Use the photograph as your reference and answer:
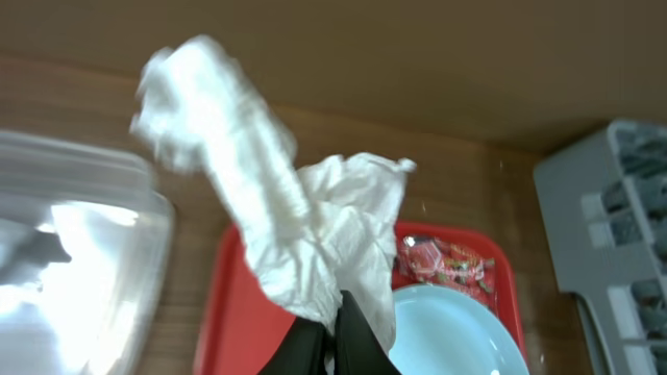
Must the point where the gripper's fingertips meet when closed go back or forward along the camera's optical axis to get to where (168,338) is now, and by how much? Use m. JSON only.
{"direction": "forward", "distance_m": 0.191}

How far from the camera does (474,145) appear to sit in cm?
43.4

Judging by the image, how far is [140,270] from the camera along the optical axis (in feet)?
0.984

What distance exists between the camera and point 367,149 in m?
0.400

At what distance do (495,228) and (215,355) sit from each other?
321mm

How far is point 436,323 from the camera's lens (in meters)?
0.328

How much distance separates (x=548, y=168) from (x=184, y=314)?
428mm

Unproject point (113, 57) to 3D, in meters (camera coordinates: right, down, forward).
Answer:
(-0.233, -0.138, 0.353)

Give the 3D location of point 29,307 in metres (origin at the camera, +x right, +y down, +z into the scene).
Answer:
(-0.247, 0.097, 0.272)

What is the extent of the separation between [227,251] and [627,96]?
0.432 m

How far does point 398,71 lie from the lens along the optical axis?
341 millimetres

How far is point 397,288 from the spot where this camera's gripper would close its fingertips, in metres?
0.256

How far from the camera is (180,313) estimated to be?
295 mm

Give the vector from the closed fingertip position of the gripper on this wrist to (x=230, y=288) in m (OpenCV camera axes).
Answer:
(-0.094, 0.058, 0.214)

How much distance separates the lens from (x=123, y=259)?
301 millimetres

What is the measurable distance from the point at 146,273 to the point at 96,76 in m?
0.234

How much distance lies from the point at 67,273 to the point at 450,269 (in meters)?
0.355

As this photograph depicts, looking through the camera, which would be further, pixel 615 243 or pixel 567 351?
pixel 567 351

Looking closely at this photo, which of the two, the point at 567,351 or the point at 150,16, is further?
the point at 567,351

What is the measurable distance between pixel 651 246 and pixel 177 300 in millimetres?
421

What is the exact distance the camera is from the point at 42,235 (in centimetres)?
29.6

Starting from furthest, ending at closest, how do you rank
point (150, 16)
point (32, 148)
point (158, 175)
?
point (158, 175) > point (150, 16) > point (32, 148)

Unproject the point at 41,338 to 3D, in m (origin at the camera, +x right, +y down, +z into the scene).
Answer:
(-0.231, 0.119, 0.265)

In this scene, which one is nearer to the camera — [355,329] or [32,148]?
[355,329]

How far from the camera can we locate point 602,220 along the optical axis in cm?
33.4

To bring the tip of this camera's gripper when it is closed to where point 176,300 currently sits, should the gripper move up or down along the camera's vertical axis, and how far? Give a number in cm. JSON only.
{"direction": "down", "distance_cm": 6.6}

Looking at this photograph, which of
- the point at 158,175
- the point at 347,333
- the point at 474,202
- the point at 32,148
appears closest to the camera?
the point at 347,333
